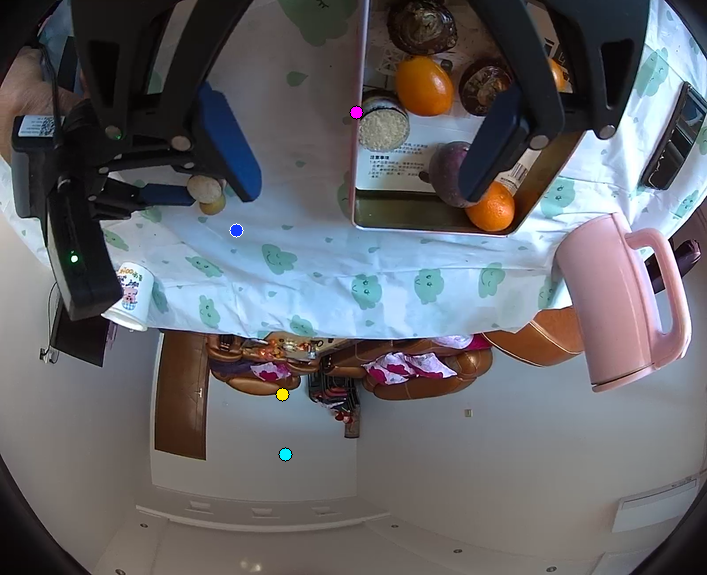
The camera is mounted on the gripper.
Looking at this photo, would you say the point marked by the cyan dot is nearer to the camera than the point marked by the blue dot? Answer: No.
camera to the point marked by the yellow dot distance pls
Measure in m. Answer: 3.93
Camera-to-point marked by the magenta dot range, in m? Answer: 0.12
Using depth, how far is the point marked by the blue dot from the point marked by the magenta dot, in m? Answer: 0.21
